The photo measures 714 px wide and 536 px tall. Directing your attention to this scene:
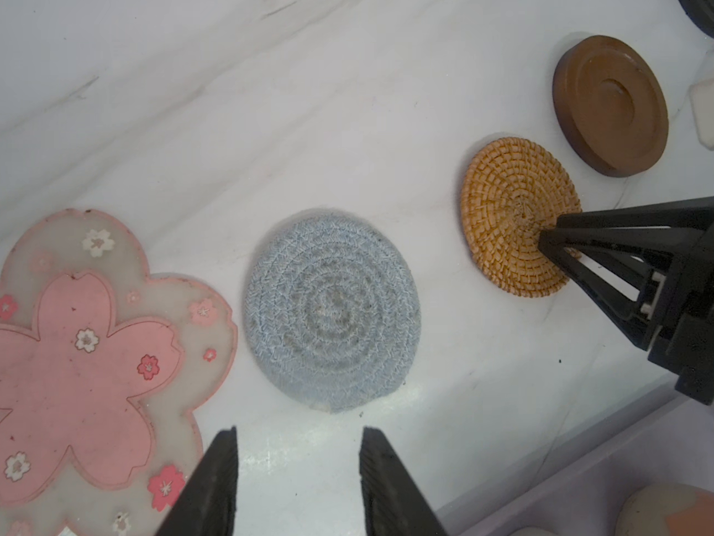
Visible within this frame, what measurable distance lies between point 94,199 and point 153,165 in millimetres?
34

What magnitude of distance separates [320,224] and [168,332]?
10.0cm

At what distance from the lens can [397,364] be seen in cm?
23.0

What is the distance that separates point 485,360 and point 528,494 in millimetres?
75

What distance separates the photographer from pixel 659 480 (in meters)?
0.30

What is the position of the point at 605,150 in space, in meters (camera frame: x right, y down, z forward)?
(0.189, -0.087, 0.317)

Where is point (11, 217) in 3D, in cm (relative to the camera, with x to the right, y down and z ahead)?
(-16.9, -2.3, 15.7)

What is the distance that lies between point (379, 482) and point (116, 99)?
0.694ft

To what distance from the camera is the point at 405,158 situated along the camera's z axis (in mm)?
252

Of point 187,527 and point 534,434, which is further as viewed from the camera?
point 534,434

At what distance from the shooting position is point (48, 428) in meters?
0.16

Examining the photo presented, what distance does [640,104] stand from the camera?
0.34 metres

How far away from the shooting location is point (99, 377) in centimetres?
16.8

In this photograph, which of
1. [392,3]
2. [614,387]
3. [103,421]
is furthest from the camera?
[614,387]

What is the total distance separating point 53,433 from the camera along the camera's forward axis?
15.9 cm

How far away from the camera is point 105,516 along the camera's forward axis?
6.52 inches

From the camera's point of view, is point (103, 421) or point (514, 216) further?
point (514, 216)
